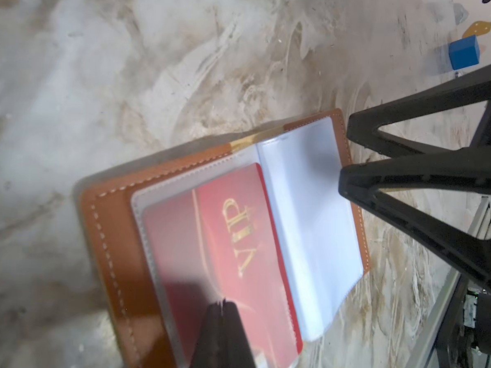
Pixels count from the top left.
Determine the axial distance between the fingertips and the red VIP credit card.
0.6 in
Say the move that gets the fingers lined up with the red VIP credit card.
0.1 in to the left / 0.4 in up
